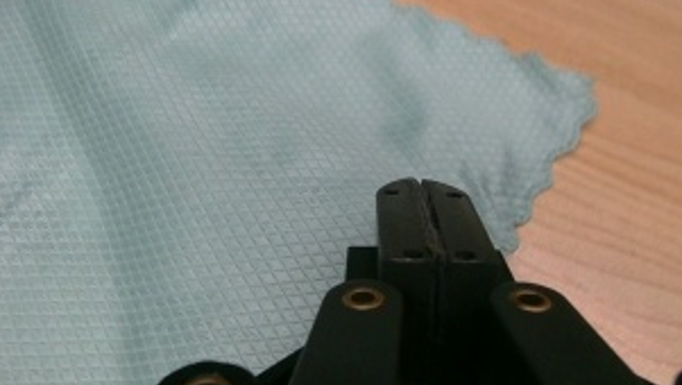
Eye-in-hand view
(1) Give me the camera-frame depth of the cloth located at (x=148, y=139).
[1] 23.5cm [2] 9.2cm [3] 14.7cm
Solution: 3
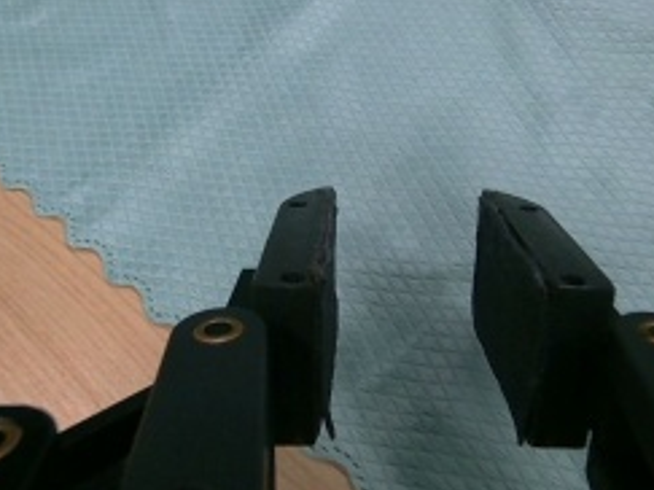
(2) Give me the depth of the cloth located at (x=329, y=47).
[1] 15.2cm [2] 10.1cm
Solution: 1
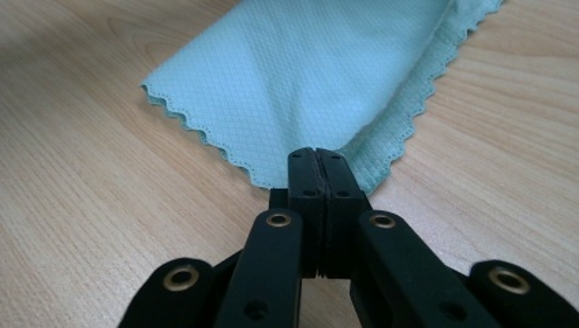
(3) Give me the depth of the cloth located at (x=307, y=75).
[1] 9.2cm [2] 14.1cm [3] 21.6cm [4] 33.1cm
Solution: 2
